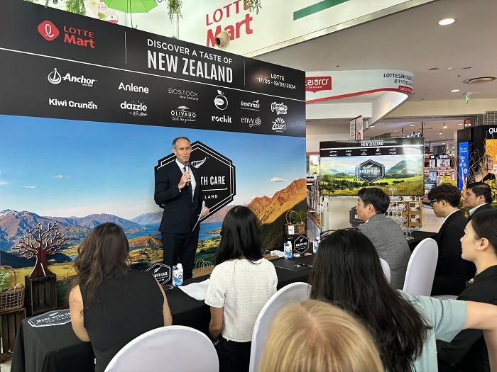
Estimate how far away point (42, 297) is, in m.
2.533
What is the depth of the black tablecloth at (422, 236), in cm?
434.8
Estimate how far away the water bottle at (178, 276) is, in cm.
263.1
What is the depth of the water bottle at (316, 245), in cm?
364.8
